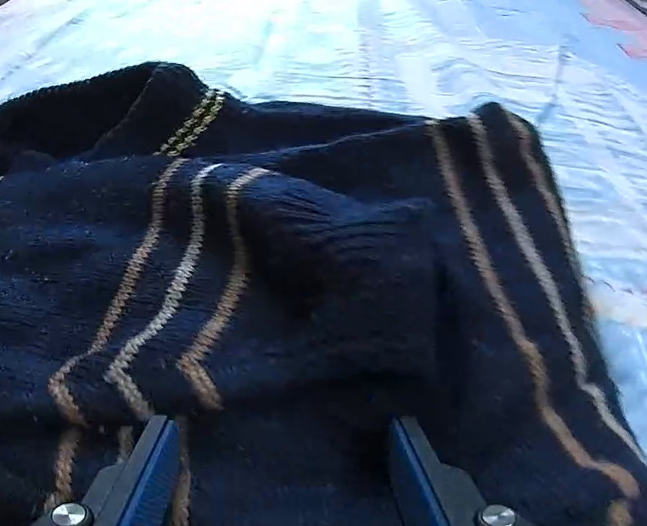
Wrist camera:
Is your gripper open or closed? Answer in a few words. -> It is open.
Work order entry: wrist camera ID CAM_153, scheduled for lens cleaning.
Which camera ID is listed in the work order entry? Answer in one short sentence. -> The camera ID listed is CAM_153.
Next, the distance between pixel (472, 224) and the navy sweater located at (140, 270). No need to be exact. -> 5 in
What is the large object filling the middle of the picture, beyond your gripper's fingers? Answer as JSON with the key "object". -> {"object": "dark knitted garment with stripes"}
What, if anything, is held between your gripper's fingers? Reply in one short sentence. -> Nothing is clearly held between my gripper's fingers.
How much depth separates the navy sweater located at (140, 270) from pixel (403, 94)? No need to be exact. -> 5 in
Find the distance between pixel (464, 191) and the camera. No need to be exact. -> 7 in
